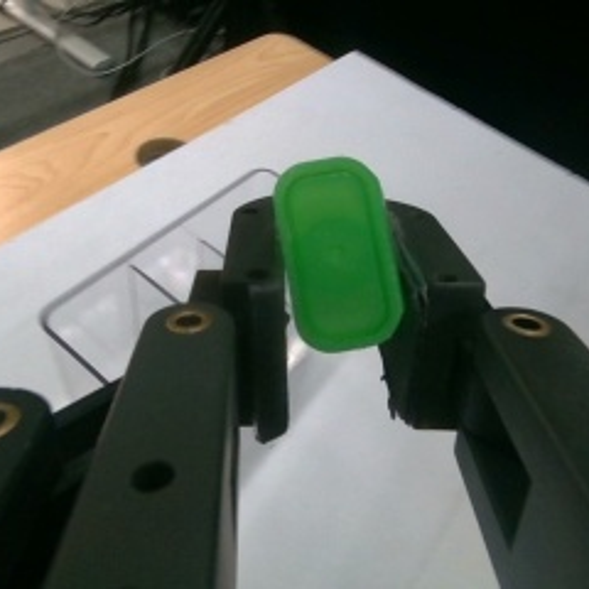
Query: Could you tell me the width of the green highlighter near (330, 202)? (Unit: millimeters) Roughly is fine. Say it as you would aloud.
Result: Eighteen millimetres
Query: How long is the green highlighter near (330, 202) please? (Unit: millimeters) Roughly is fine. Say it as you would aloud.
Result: Thirty-three millimetres
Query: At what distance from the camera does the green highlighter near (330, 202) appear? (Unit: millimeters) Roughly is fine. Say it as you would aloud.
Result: Ninety-one millimetres
